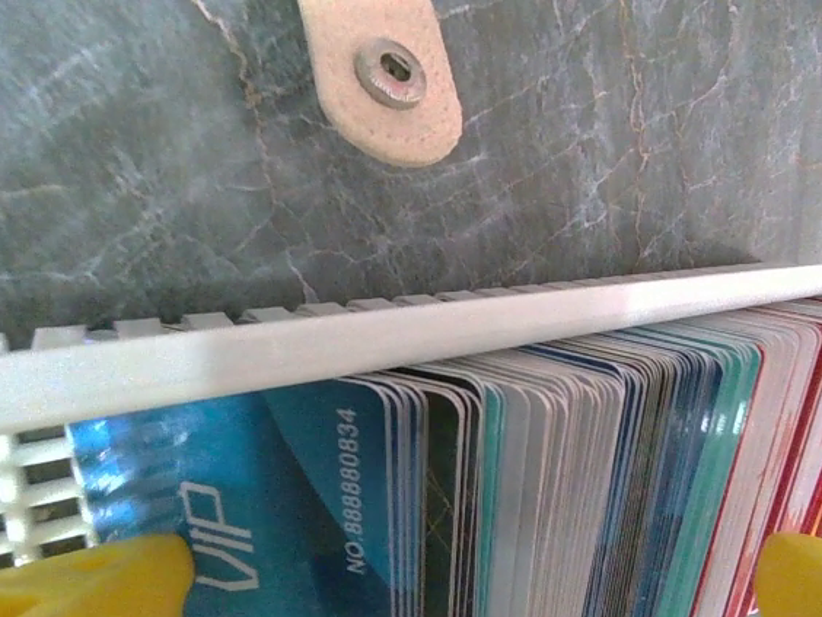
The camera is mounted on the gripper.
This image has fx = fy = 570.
**Question:** Which way should the wrist camera pan, right or left, to bring the credit cards near (583, 511) to the middle of the image?
**Answer:** Right.

**Question:** Does the credit cards near (583, 511) fall inside the right half of the frame?
**Answer:** Yes.

